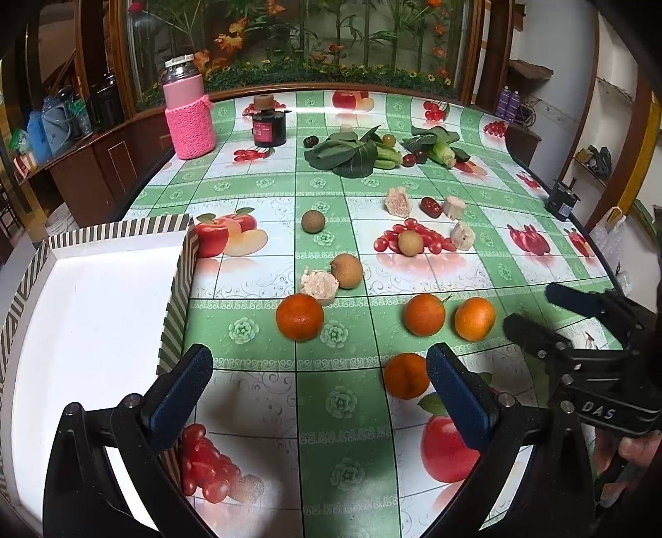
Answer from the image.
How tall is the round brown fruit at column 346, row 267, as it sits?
2.3 cm.
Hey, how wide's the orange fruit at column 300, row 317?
3.1 cm.
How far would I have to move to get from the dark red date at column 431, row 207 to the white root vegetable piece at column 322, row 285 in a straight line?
16.9 cm.
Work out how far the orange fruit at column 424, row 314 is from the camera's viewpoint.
16.1 cm.
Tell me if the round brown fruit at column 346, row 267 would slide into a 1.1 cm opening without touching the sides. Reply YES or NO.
NO.
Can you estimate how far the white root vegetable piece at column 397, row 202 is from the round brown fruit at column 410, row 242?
6.1 cm.
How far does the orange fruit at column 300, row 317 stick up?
2.5 cm.
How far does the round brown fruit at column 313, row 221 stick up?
1.9 cm.
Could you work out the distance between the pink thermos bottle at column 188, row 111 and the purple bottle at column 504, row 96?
156.6 cm.
